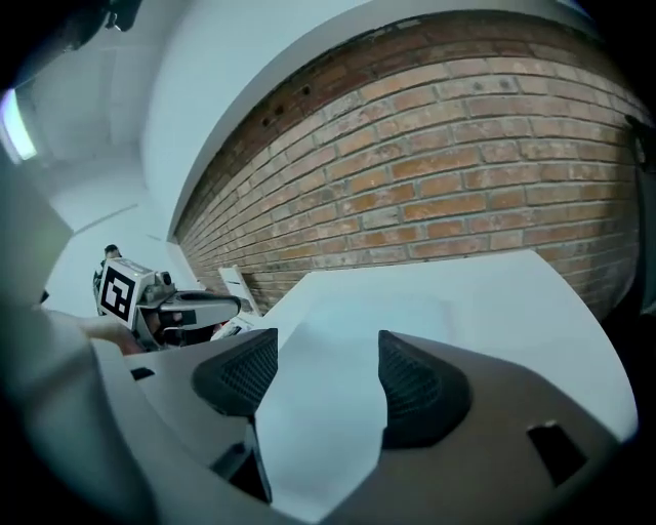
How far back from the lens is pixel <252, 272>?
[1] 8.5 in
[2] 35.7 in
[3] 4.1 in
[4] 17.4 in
2
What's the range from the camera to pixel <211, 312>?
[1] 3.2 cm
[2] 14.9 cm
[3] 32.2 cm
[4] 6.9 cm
2
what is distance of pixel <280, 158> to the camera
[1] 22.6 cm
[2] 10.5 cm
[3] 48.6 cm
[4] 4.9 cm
3
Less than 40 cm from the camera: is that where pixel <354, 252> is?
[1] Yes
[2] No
2
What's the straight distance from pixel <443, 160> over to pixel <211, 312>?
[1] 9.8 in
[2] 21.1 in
2
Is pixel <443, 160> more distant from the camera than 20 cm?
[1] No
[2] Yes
2
